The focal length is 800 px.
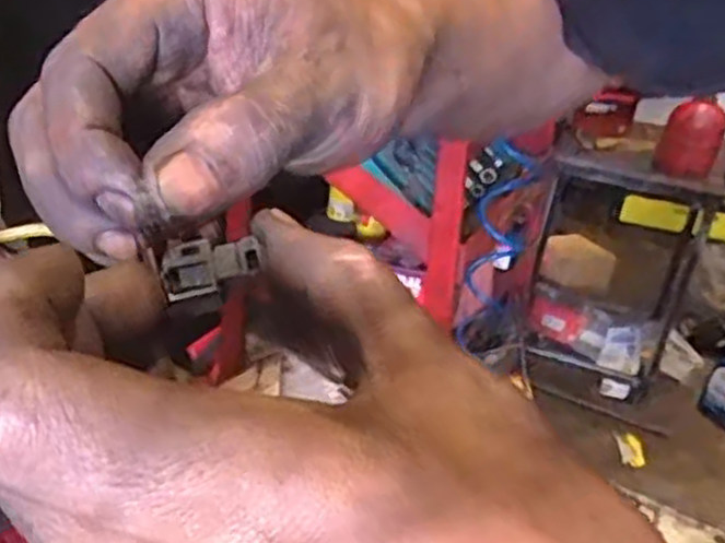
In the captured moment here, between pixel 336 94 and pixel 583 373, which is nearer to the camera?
pixel 336 94

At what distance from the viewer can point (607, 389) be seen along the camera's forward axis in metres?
1.859

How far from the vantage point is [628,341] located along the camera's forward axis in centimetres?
196.5

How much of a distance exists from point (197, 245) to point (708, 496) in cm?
171.4

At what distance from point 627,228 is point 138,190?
2.642 metres

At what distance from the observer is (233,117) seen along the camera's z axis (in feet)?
0.543

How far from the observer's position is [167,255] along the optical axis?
6.35 inches

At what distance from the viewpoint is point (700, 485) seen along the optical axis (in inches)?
66.82

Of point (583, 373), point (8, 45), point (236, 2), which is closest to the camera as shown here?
point (236, 2)

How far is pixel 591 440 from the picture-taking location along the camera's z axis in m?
1.693

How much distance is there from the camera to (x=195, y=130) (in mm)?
163

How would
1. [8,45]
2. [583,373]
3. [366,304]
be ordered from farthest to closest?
[583,373]
[8,45]
[366,304]

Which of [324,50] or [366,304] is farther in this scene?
[324,50]

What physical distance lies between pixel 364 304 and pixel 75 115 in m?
0.071

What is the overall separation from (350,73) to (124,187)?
0.073 m

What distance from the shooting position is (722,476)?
1.742m

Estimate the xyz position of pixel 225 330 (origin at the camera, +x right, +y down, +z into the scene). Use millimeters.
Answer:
(-28, 12, 157)

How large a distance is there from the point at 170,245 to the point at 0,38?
2.986 ft

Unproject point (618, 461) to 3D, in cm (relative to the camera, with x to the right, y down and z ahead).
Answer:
(48.6, 37.4, 170.3)

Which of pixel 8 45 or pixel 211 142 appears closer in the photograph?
pixel 211 142

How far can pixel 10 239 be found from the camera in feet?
1.720

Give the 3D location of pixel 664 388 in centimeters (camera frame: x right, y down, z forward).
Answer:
(63.3, 25.3, 189.5)

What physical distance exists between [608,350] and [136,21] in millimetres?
1900
